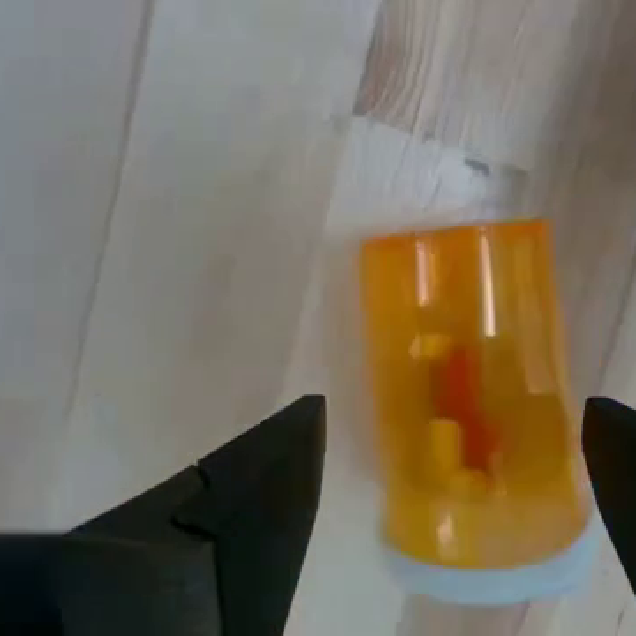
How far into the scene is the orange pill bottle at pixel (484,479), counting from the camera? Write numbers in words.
Twelve centimetres
